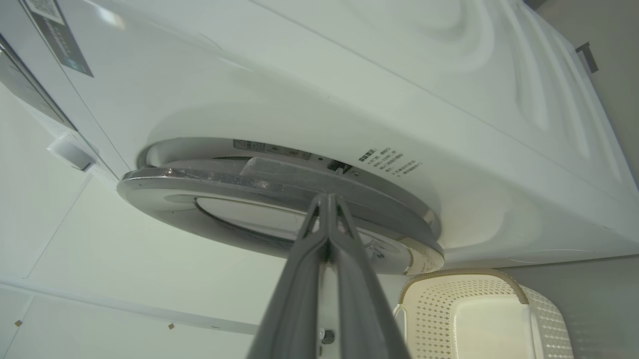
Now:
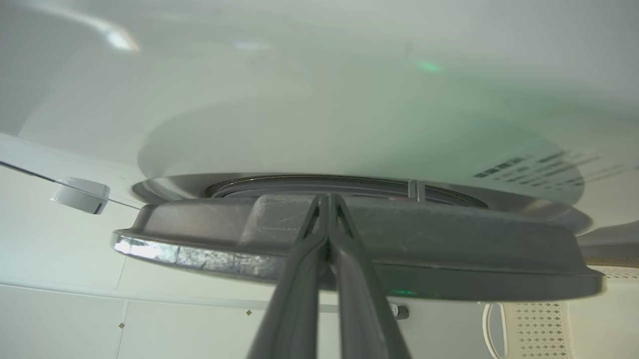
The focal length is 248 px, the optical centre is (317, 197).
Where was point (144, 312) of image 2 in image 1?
[50, 311]
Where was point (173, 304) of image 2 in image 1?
[87, 306]
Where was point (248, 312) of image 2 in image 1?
[171, 325]
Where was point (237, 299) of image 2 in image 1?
[162, 310]
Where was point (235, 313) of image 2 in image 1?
[156, 325]
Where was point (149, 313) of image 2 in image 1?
[56, 312]
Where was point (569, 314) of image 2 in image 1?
[453, 323]
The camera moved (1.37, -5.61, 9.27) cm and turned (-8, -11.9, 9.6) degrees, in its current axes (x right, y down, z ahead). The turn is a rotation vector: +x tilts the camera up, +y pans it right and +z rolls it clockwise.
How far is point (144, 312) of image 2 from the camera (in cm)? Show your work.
In image 1: (50, 311)
Lens distortion: too large to triangulate
Depth ≈ 102.6 cm
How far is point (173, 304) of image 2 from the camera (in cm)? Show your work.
In image 1: (87, 306)
Lens distortion: too large to triangulate
Depth ≈ 106.2 cm
